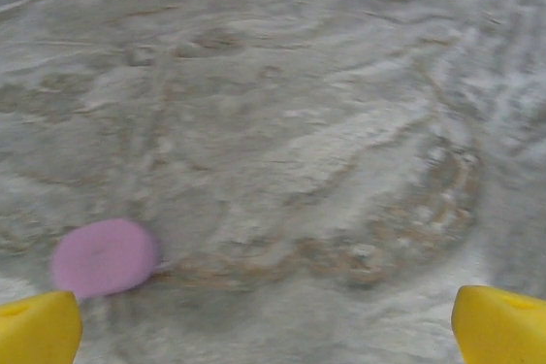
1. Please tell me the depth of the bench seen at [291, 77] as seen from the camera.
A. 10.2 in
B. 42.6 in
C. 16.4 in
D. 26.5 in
A
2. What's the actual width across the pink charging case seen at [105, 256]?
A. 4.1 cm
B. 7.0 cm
A
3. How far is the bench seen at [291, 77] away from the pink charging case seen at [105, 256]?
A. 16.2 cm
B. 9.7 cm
A
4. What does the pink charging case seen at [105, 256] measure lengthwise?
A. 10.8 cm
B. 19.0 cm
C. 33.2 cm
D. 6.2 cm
D
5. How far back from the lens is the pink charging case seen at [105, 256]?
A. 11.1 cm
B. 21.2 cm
B
